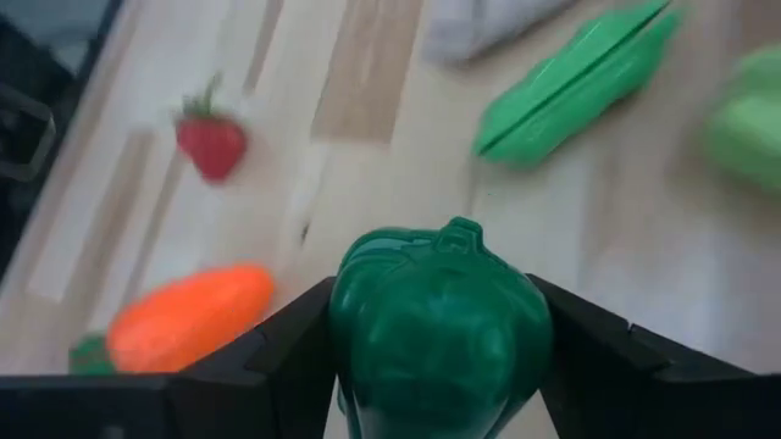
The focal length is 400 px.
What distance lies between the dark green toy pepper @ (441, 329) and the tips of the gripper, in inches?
It's 1.6 inches.
